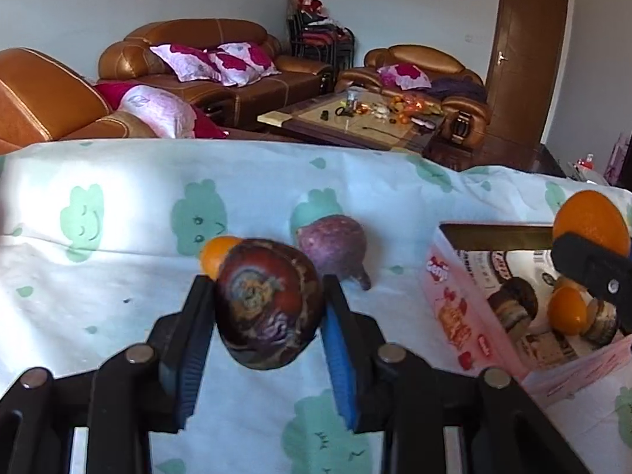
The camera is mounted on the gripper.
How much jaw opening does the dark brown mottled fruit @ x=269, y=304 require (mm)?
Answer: 32 millimeters.
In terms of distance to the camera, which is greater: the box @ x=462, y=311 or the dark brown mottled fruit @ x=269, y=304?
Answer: The box.
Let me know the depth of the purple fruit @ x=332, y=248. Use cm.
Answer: 23.2 centimeters.
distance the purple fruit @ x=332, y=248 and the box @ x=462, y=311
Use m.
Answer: 0.098 meters.
